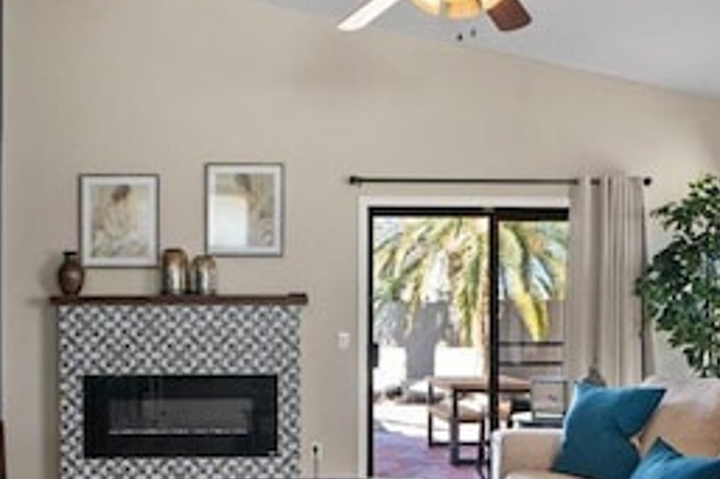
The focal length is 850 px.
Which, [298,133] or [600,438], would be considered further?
[298,133]

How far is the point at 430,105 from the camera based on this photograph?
19.8ft

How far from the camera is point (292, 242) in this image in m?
5.85

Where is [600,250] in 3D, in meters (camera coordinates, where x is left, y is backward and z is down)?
(-1.62, -5.90, 0.09)

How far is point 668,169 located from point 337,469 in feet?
10.3

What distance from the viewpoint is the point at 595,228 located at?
5.93m

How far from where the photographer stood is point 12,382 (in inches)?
220

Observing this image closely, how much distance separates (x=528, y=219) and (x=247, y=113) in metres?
2.10

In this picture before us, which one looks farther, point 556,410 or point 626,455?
point 556,410

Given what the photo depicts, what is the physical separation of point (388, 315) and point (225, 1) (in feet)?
8.23

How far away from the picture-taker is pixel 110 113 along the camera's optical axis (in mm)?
5782

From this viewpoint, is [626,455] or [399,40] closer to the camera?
[626,455]

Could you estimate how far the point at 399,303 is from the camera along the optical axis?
6291 millimetres

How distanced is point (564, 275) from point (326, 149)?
6.18 ft

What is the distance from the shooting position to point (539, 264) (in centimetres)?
609

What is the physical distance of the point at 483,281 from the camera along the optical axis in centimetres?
606

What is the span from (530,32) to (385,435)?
338 centimetres

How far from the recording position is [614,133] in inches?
242

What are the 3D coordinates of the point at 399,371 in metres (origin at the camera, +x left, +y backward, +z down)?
(-0.29, -6.55, 1.03)

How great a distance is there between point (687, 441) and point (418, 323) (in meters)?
2.75

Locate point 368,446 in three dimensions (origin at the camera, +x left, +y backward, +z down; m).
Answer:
(-0.05, -5.81, 1.44)
